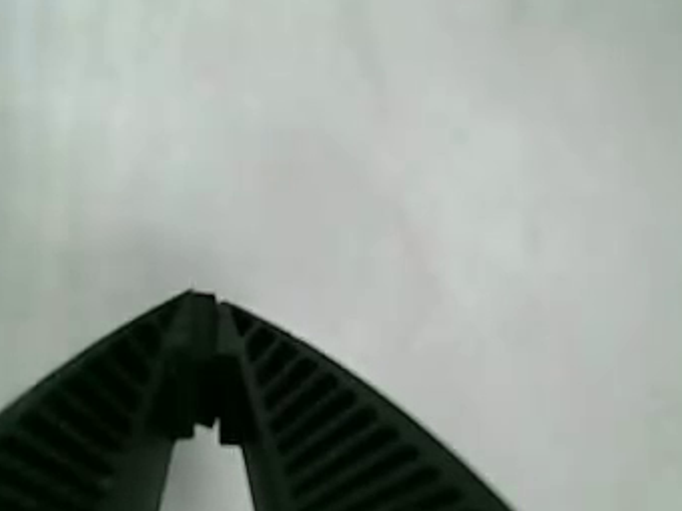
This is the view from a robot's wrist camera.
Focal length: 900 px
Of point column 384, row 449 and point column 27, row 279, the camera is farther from point column 27, row 279.
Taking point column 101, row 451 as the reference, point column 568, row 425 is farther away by 0.041 metres.
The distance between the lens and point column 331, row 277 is 0.140 metres.
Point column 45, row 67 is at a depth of 0.143 metres.
